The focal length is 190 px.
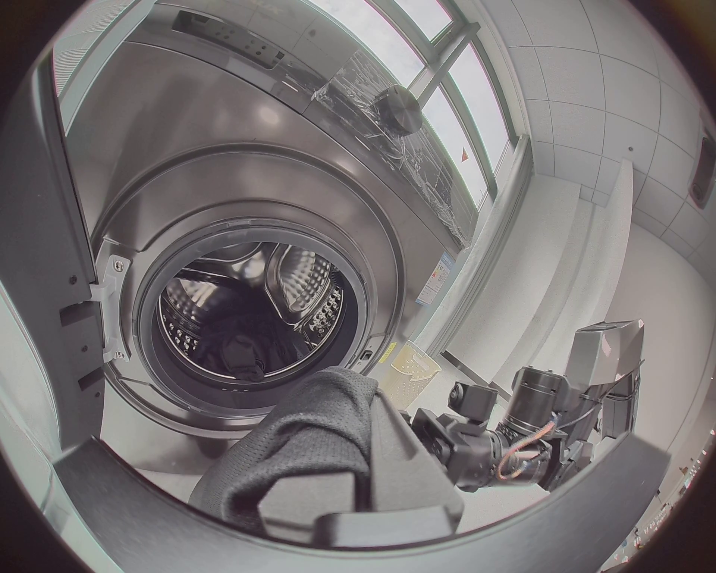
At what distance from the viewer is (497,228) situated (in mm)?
1694

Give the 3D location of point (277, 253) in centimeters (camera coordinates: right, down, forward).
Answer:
(-20.2, -8.1, 46.3)

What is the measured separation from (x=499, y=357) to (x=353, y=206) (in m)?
2.393

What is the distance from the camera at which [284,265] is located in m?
0.495

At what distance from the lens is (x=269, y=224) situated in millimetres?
174

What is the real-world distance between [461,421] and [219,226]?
28.1cm

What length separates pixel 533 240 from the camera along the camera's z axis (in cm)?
172.5

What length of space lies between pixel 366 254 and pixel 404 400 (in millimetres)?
771

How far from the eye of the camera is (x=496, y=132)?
1.419 meters

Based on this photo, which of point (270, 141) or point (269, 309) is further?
point (269, 309)

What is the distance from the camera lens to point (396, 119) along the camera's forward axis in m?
0.168

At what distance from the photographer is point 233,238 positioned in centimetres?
16.0

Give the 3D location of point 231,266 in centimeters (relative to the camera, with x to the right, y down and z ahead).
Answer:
(-30.4, -4.5, 41.8)

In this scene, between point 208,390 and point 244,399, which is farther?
point 244,399

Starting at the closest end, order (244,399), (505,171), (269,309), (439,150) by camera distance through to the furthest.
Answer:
(439,150) → (244,399) → (269,309) → (505,171)

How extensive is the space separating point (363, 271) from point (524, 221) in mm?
2649

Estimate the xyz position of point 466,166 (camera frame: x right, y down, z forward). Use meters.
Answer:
(0.952, -1.044, 1.392)

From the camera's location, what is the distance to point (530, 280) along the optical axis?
170.5 centimetres

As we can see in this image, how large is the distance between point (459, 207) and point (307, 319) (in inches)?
20.53

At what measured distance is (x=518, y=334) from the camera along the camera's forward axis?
170.4cm

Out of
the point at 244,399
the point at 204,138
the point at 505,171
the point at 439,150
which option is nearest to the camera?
the point at 204,138

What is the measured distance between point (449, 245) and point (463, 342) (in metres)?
2.182

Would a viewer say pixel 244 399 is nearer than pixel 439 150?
No
